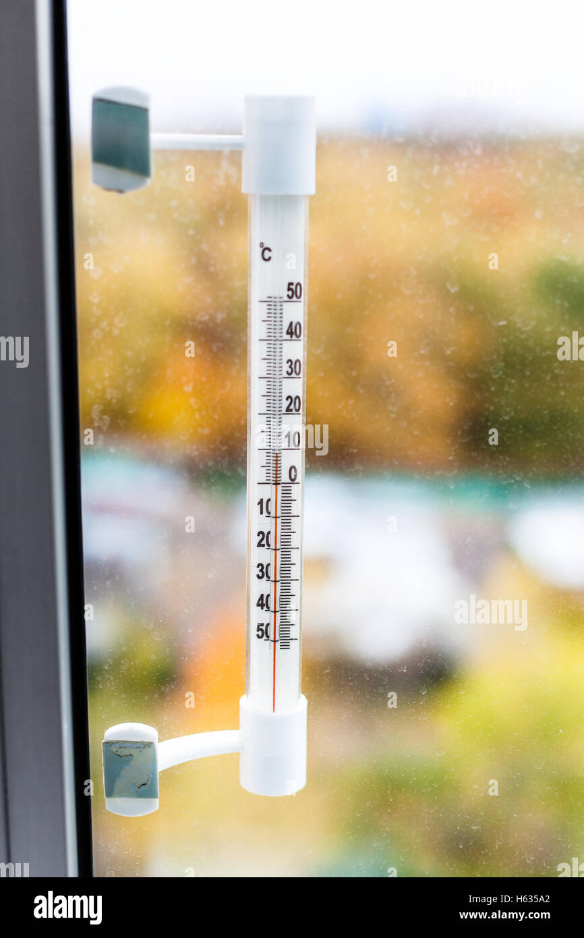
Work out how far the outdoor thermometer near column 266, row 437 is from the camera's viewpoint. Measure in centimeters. approx. 37 centimeters
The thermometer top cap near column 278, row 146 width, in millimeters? approx. 20 millimeters
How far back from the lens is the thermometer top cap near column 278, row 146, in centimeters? approx. 35 centimeters
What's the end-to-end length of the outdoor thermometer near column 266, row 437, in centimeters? approx. 20 centimeters
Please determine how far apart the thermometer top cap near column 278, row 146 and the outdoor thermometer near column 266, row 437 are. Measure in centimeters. approx. 8 centimeters
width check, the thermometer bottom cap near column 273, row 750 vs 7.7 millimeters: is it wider yes
